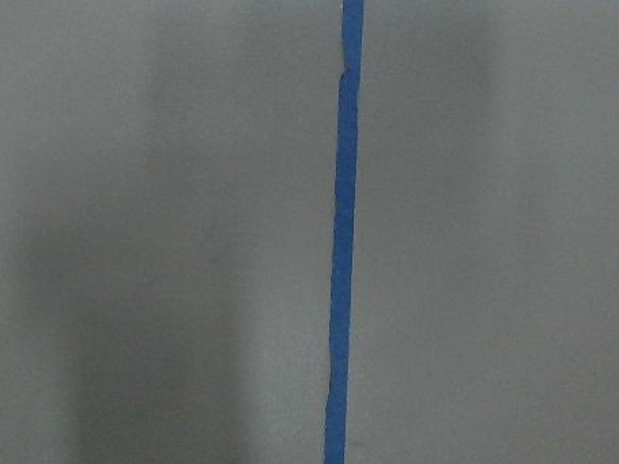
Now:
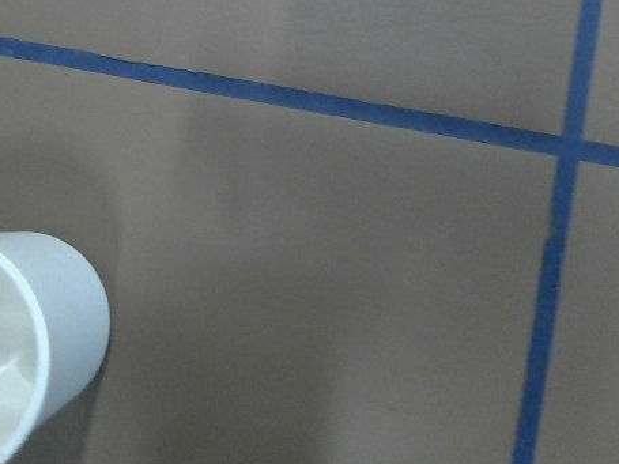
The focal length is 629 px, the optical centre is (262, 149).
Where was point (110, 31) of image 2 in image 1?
out of view
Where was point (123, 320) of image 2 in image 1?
out of view
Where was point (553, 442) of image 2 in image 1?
[370, 267]
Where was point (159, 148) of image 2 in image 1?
out of view
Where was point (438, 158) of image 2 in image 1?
[228, 12]
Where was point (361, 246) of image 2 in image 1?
[165, 112]
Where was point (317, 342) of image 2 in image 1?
[136, 211]
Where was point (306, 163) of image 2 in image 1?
[100, 38]
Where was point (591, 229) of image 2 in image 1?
[383, 58]
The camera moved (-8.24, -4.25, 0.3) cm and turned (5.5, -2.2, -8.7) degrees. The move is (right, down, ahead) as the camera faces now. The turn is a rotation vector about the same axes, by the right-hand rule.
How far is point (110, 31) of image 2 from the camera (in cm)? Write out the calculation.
In image 1: out of view, so can't triangulate
Depth by eye ≈ 32.7 cm
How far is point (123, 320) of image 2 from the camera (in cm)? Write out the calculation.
In image 1: out of view, so can't triangulate
Depth by eye ≈ 31.3 cm
